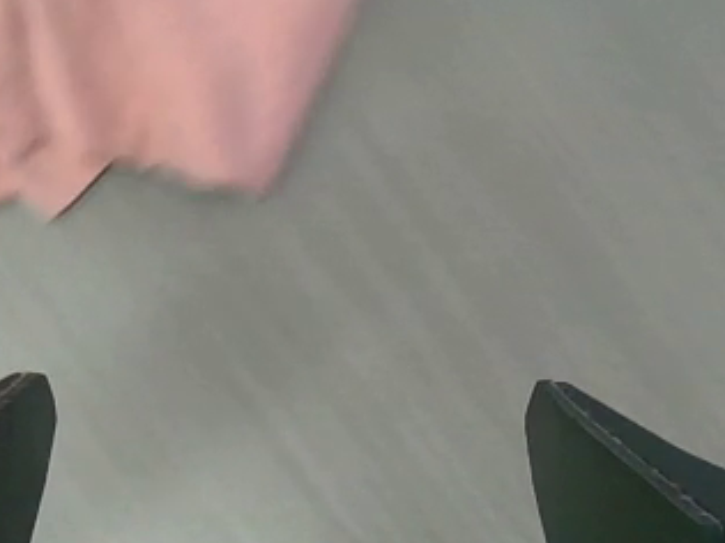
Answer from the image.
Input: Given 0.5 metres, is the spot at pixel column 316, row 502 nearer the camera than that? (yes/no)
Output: yes
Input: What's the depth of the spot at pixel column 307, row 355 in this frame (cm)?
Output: 39.2 centimetres, roughly.
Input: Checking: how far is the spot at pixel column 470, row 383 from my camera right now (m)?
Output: Somewhere near 0.407 metres.
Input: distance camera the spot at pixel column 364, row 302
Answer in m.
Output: I'd say 0.399 metres.
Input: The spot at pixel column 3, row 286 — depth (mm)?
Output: Somewhere near 366 millimetres.
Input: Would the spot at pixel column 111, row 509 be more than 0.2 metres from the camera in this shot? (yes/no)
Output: yes
